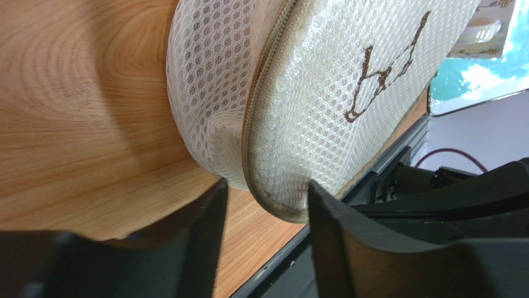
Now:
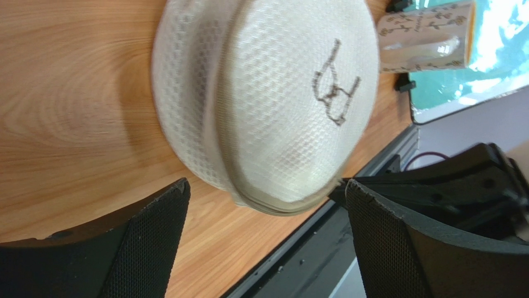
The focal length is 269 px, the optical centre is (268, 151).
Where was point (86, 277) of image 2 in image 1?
on the gripper
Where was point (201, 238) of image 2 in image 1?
hidden
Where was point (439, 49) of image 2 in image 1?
[478, 33]
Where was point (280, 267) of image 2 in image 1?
[292, 262]
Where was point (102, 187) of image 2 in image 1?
[105, 172]
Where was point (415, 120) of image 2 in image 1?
[431, 111]
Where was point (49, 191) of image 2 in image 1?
[38, 176]
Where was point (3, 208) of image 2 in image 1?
out of view
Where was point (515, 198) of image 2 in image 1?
out of view
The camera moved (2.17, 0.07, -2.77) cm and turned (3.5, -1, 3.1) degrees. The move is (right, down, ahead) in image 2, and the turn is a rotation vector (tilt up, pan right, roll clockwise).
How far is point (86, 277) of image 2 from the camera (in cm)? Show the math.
In image 1: it moves with the camera, so can't triangulate
Depth ≈ 6.5 cm
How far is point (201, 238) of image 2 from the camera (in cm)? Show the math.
In image 1: hidden, so can't triangulate
Depth ≈ 19.9 cm
